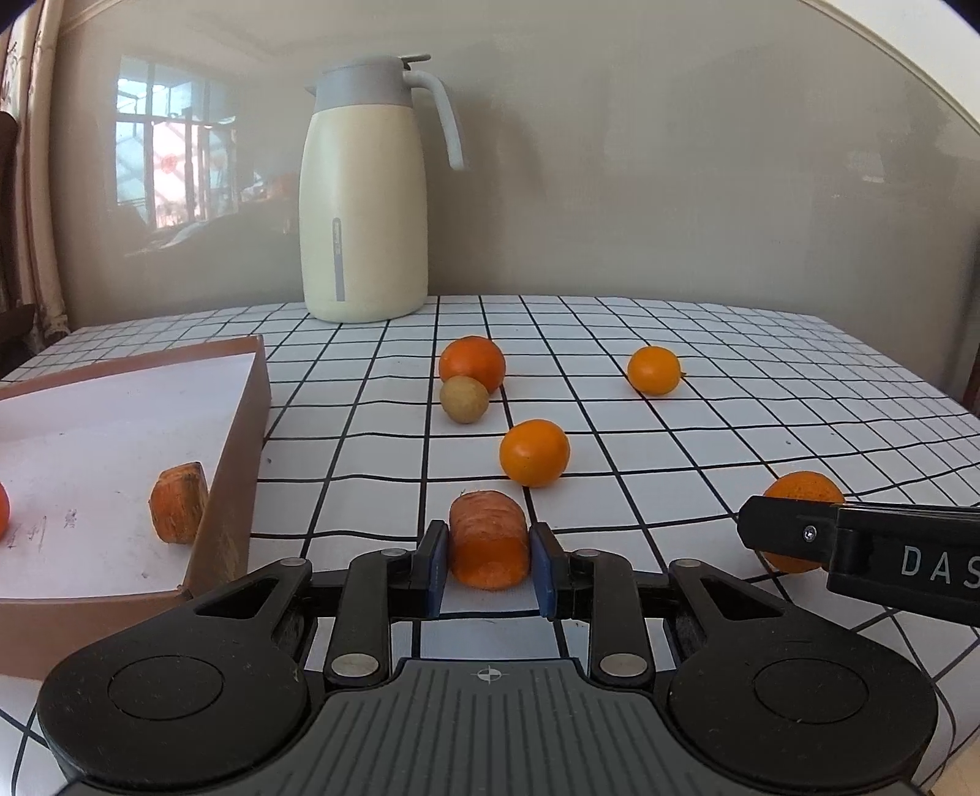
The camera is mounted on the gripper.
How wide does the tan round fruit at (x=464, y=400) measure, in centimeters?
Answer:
Around 2.7 centimeters across.
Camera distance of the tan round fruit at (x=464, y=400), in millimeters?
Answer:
Around 249 millimeters.
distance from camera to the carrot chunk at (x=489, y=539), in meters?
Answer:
That's 0.135 meters.
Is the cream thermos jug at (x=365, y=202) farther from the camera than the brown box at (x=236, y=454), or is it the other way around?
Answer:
The cream thermos jug, by depth.
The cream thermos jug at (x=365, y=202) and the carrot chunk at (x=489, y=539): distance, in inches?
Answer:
Estimated: 13.9 inches.
